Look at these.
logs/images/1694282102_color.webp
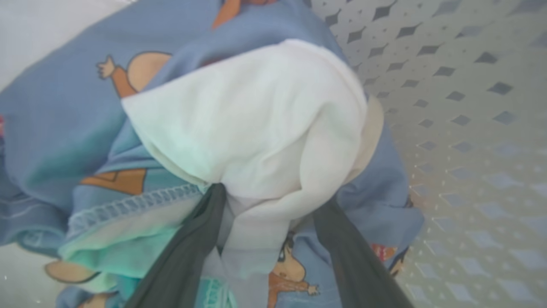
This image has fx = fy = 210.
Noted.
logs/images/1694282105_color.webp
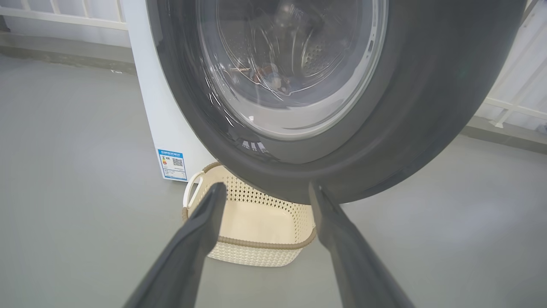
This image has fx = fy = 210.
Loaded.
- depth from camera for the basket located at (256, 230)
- around 21.3 inches
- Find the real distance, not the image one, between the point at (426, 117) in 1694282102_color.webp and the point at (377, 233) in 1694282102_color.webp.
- around 2.2 inches
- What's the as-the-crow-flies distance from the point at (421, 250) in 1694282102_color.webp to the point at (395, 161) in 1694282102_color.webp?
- around 1.7 inches
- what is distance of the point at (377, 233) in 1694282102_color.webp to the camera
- around 3.9 inches
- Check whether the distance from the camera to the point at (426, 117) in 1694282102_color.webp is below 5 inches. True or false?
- true
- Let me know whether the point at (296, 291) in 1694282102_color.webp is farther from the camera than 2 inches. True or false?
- true
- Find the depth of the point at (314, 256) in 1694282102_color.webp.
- around 4.0 inches
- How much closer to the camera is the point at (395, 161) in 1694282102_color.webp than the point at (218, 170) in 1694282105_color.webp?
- 17.0 inches
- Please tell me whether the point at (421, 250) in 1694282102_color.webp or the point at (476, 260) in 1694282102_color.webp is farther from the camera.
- the point at (421, 250) in 1694282102_color.webp
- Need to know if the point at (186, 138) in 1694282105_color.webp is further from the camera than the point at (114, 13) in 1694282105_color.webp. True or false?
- false
